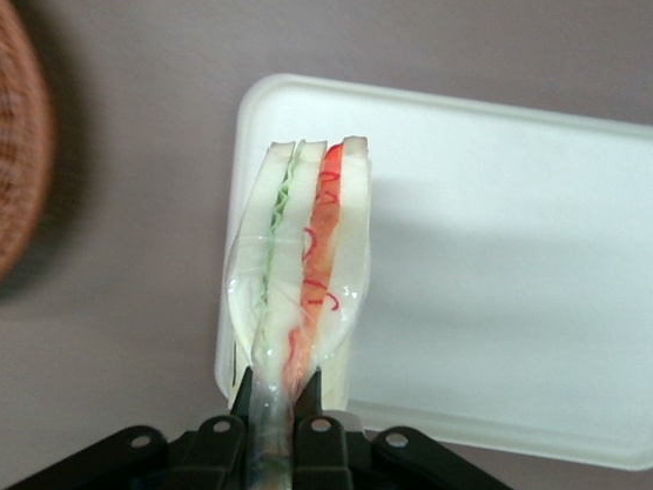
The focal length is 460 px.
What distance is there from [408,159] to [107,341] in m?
0.290

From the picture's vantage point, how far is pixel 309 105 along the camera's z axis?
1.081 ft

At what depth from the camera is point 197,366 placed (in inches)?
15.18

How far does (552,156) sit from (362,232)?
0.738ft

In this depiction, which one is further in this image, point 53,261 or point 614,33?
point 53,261

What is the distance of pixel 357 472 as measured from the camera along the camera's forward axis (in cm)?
10.6

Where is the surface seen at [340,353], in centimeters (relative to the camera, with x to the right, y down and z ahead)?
(0.4, 3.6, 15.2)

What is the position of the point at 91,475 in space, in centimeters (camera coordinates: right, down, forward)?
(-5.0, 4.9, 9.6)

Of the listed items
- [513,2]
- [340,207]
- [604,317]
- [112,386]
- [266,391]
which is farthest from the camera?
[112,386]

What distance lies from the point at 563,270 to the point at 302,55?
0.253 meters

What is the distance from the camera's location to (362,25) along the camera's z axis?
0.318 m

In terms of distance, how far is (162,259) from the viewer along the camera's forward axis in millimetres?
364

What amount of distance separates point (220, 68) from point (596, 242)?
30.8 centimetres

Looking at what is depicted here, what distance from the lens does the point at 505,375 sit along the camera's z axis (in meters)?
0.372

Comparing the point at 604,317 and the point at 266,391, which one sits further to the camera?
the point at 604,317

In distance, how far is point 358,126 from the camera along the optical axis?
0.331 metres

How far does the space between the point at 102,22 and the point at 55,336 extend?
25.6cm

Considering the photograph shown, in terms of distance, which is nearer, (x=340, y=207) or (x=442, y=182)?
(x=340, y=207)

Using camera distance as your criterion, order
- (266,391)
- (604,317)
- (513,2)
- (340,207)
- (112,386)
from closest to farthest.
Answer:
(266,391) → (340,207) → (513,2) → (604,317) → (112,386)

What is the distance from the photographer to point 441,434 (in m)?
0.386

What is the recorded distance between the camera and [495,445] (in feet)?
1.270

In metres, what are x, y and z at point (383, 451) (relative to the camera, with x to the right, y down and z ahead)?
(0.013, 0.048, 0.106)

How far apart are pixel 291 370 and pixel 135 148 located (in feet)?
0.882
